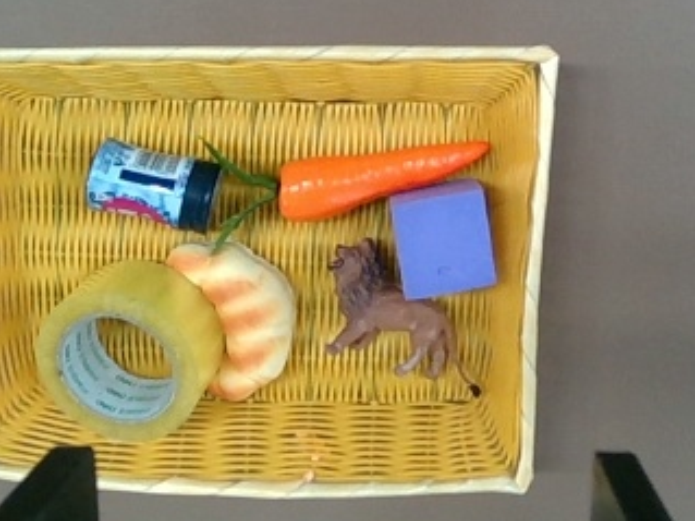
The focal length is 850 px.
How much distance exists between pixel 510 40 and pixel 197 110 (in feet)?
0.71

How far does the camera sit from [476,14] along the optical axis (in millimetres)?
548

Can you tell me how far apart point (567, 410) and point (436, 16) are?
11.73 inches

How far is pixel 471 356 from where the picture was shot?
23.63 inches

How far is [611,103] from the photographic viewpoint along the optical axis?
0.56m

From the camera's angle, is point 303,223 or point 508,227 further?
point 303,223

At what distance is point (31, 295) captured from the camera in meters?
0.62

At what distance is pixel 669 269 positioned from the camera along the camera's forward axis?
585 mm

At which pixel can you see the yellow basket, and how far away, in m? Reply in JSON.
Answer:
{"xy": [240, 463], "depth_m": 0.593}

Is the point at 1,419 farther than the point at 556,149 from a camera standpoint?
Yes

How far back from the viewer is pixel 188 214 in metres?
0.55

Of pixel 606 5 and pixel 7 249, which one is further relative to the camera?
pixel 7 249

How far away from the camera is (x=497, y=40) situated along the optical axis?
0.55 m

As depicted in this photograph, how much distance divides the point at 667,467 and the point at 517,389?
0.16 meters

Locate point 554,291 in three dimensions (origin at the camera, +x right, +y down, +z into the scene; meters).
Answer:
(0.147, 0.021, 0.595)

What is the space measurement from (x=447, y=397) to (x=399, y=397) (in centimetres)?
3.4

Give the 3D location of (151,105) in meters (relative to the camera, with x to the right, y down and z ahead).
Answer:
(-0.132, -0.106, 0.574)

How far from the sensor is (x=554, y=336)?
60.4 cm
